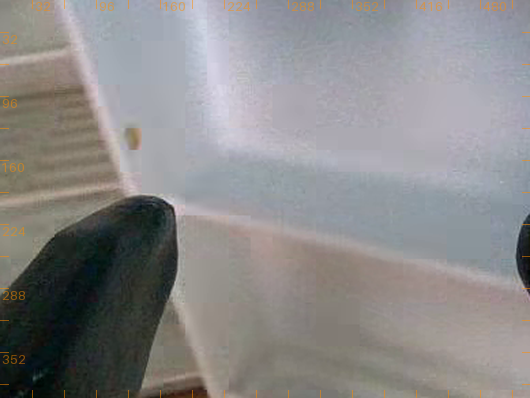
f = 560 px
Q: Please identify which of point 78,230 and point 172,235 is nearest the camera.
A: point 78,230
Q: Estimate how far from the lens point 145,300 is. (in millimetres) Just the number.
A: 88
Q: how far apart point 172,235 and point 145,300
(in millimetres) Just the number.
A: 17
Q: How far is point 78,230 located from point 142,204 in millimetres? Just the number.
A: 16
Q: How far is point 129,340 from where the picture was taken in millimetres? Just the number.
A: 83
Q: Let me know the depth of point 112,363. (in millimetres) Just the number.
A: 77
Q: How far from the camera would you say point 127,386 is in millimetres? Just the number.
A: 83
